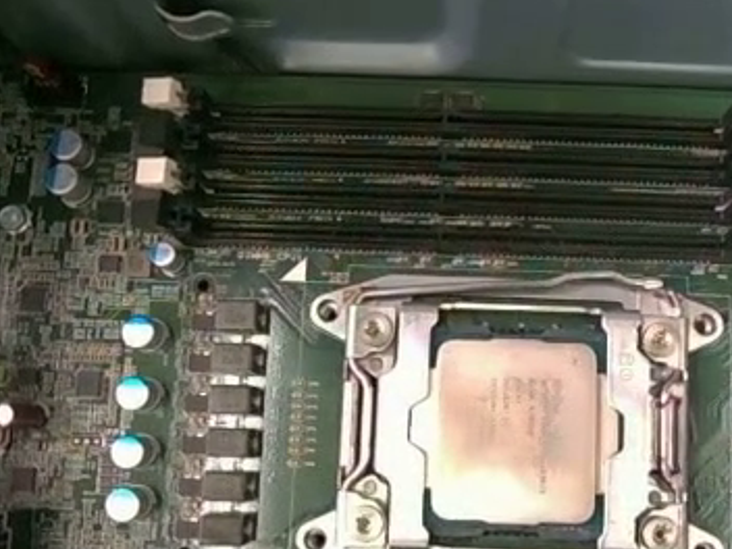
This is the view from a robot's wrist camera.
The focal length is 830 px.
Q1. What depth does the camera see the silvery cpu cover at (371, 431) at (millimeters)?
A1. Maybe 197 mm.

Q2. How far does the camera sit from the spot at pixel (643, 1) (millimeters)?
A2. About 179 mm.

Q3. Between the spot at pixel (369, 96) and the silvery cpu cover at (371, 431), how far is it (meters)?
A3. I get 0.086 m.

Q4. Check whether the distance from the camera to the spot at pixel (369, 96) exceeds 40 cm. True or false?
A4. False.

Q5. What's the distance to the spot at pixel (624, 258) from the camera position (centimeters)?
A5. The camera is 20.3 cm from the spot at pixel (624, 258).

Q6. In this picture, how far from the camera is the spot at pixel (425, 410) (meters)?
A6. 0.195 m or so.

